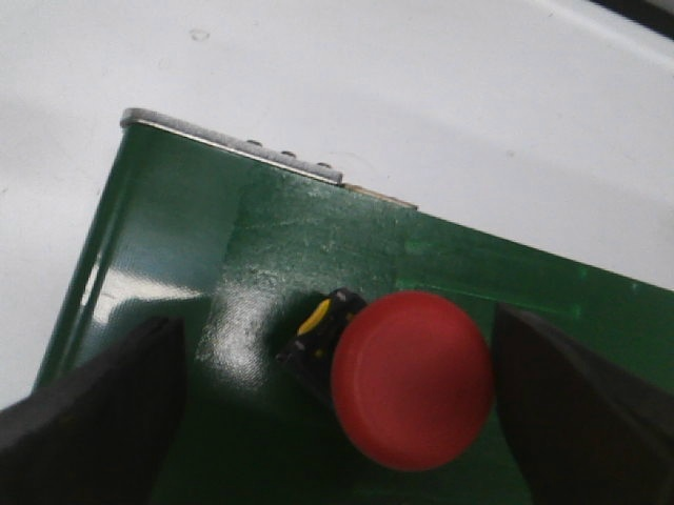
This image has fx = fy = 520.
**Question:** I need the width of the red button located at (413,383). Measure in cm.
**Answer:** 3.7 centimetres

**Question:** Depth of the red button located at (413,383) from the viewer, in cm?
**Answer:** 11.6 centimetres

